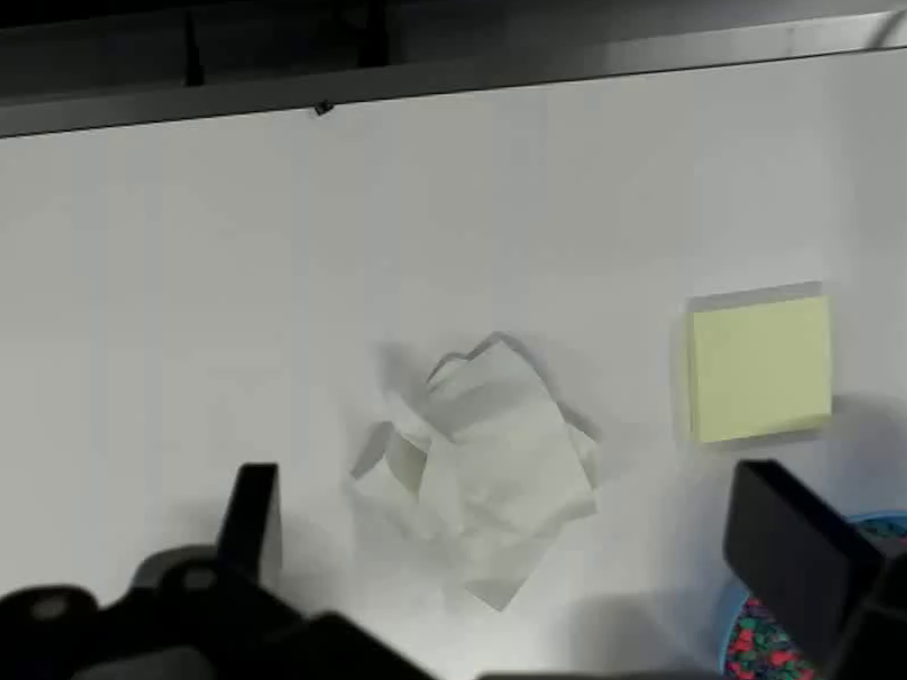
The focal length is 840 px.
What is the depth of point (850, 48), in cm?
50.8
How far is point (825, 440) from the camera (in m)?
0.510
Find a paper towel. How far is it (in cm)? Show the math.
Position in the image: (501, 457)
Endpoints: (410, 539), (549, 391)
Size in pixels = sqrt((549 - 410)^2 + (539 - 391)^2) = 203 px
Physical size: about 12.4 cm
Distance from the camera = focal length * physical size / size in pixels = 840 * 12.4 / 203 = 51.3 cm
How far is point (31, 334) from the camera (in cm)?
49.9
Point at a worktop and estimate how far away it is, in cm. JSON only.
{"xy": [72, 307], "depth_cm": 49.5}
